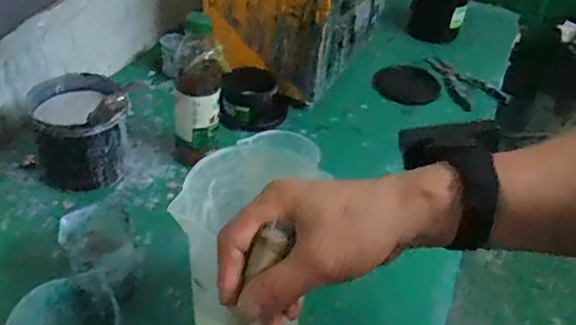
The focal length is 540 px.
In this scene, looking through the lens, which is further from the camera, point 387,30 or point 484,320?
point 484,320

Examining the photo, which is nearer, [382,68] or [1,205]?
[1,205]

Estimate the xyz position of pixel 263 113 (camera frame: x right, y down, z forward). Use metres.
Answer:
(-0.042, -0.084, 0.933)

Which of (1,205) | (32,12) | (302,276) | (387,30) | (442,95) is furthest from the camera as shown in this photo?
(387,30)

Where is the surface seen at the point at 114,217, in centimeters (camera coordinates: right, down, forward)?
(-19.8, 6.3, 61.7)

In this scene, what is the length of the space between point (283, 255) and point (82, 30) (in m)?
0.701

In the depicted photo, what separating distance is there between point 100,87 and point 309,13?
346 mm

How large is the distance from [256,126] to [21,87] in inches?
14.58

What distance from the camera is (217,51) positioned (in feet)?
2.338

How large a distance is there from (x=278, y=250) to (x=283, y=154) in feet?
1.221

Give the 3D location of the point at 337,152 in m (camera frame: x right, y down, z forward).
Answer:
(0.084, -0.017, 0.913)

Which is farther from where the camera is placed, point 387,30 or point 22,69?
point 387,30

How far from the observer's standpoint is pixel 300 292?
0.334 meters

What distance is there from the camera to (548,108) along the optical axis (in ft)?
6.424

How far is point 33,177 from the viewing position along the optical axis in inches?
29.53

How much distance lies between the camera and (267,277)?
13.25 inches

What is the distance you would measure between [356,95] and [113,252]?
1.949ft

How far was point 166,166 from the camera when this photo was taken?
0.815 metres

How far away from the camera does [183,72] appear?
2.349 feet

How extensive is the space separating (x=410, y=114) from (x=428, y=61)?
153 millimetres

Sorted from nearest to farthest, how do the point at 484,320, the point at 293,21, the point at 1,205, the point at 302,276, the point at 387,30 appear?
the point at 302,276
the point at 1,205
the point at 293,21
the point at 387,30
the point at 484,320

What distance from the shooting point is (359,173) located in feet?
2.967

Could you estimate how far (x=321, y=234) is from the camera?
33.2 centimetres
